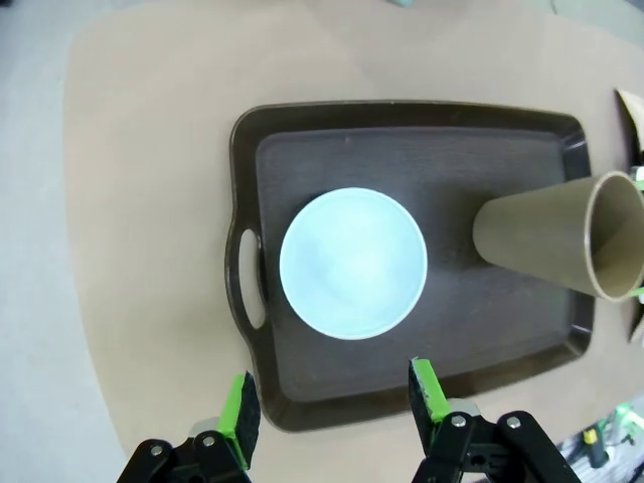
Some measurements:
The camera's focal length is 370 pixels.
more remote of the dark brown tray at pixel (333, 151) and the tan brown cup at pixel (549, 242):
The dark brown tray
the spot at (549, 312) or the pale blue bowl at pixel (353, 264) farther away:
The spot at (549, 312)
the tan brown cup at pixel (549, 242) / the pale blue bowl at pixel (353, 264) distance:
15.9 cm
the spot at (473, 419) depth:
9.2 cm
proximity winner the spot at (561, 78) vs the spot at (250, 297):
The spot at (250, 297)
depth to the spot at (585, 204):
18.3 cm
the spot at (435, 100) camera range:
33.3 cm
